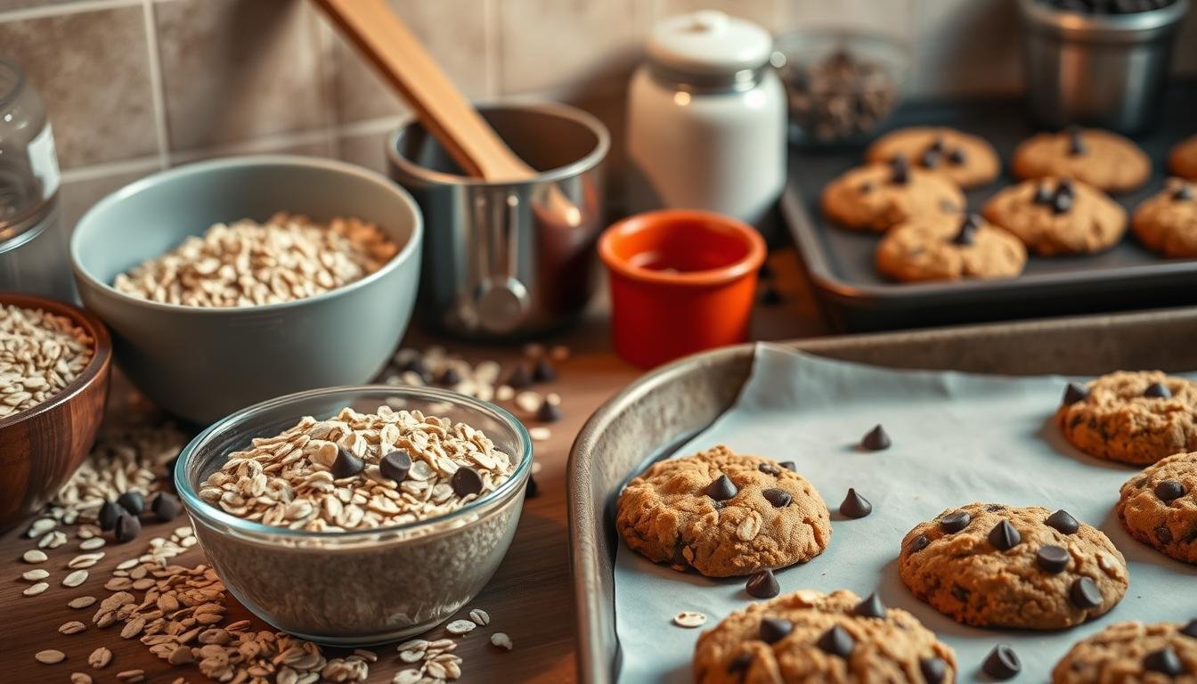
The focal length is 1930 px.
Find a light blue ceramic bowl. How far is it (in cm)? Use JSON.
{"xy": [246, 336], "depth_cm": 88.3}
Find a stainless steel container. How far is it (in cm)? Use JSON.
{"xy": [507, 223], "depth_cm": 97.5}
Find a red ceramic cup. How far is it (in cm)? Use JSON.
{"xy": [680, 283], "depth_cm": 95.8}
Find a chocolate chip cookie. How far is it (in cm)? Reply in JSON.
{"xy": [1012, 568], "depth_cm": 79.3}
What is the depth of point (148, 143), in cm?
101.0
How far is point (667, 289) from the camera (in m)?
0.963
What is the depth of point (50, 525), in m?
0.871
